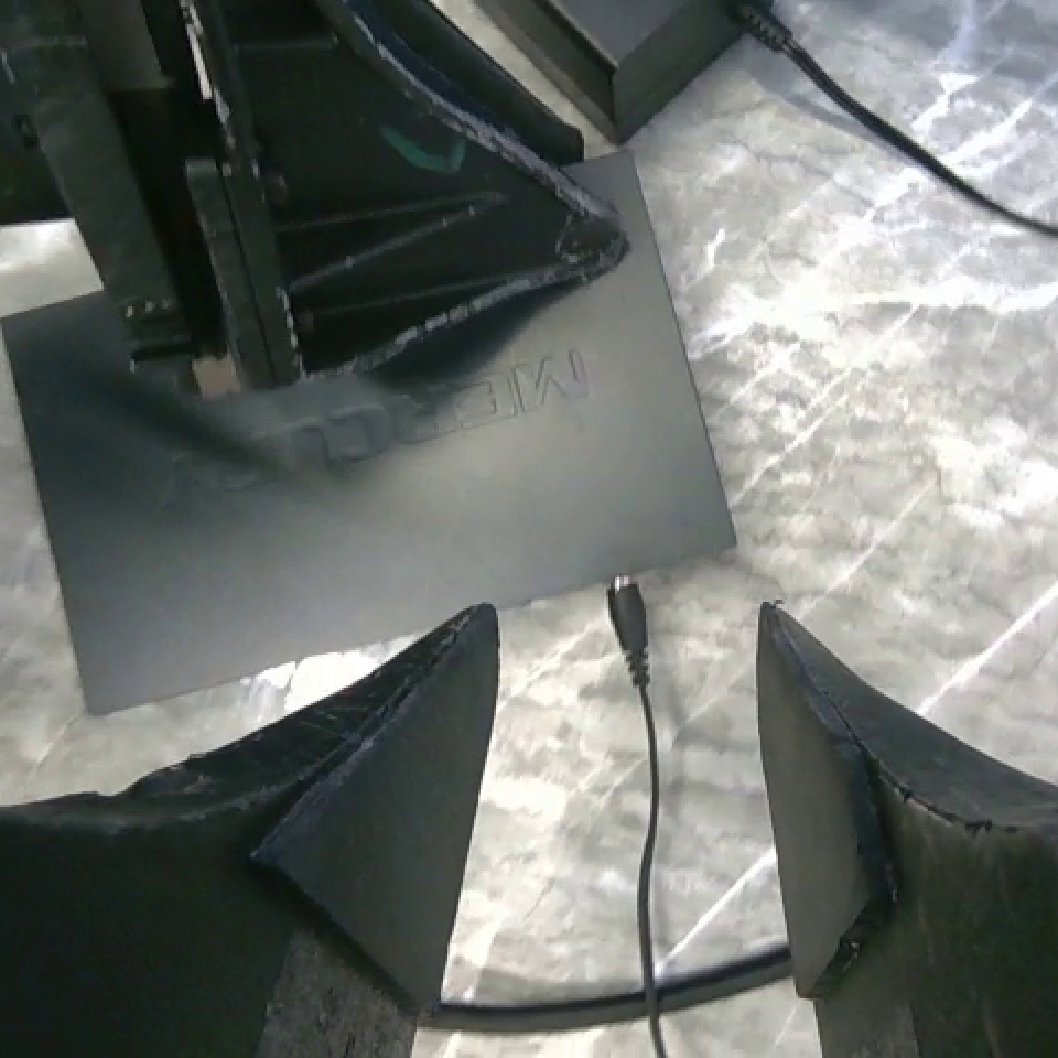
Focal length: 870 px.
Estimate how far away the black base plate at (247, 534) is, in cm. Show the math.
Physical size ≈ 15.7 cm
Edge pixels: (46, 519), (683, 348)
Apparent size = sqrt((683 - 46)^2 + (519 - 348)^2) = 660 px
Distance from the camera = focal length * physical size / apparent size = 870 * 15.7 / 660 = 20.7 cm
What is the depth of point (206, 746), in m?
0.227
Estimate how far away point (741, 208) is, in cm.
23.2
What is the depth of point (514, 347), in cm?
20.7
